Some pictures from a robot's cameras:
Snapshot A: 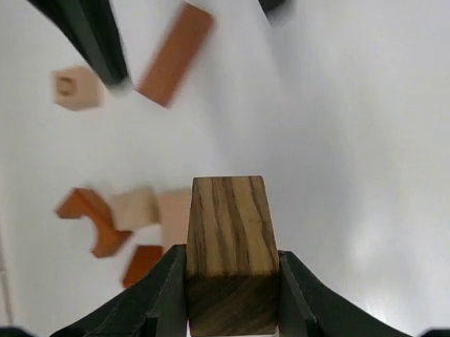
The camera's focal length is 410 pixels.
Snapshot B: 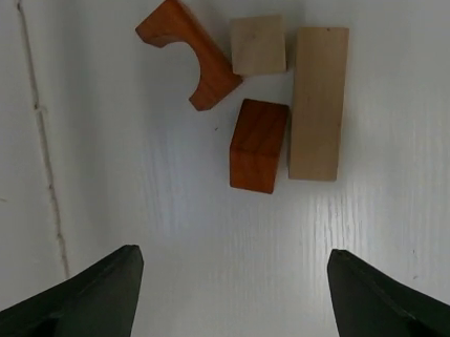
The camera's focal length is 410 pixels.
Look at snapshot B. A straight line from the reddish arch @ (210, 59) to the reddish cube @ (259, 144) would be 56 millimeters long.
